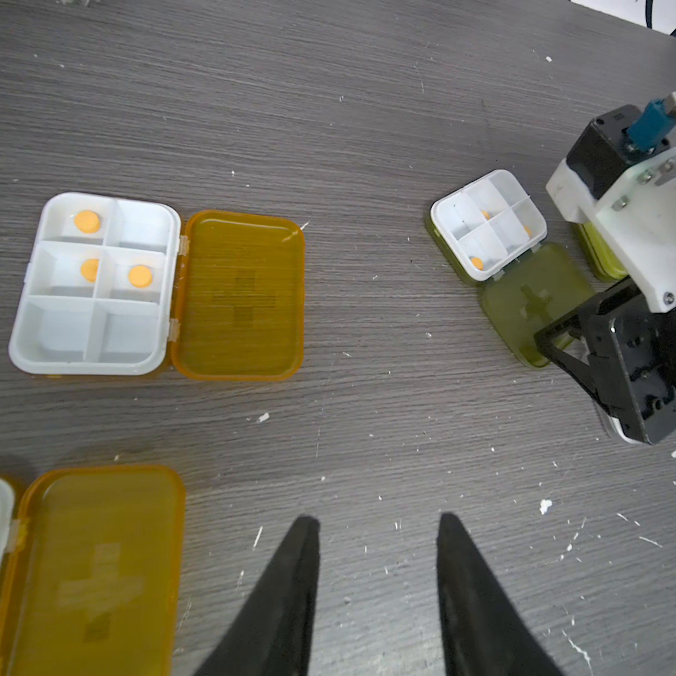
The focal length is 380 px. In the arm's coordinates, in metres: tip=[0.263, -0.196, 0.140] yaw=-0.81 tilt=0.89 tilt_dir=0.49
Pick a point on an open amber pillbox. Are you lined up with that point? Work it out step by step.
Open amber pillbox: at (88, 563)
Going straight down, the gripper lands at: (295, 512)
Error right in the picture ≈ -0.092 m
Error up in the picture ≈ -0.018 m
Picture right, in the arm's axes = (cos(yaw), sin(yaw)) = (cos(-0.81), sin(-0.81)) = (0.689, -0.724)
Picture up, in the arm's axes = (-sin(yaw), cos(yaw)) = (0.724, 0.689)
Move = error right * picture right + error up * picture up = -0.092 * (0.689, -0.724) + (-0.018) * (0.724, 0.689) = (-0.076, 0.054) m
Goal = tip + move = (0.263, -0.196) + (-0.076, 0.054) = (0.187, -0.142) m
Distance to move = sqrt((-0.076)^2 + 0.054^2) = 0.093 m
Lined up (within 0.02 m)? 0.093 >= 0.02, so no
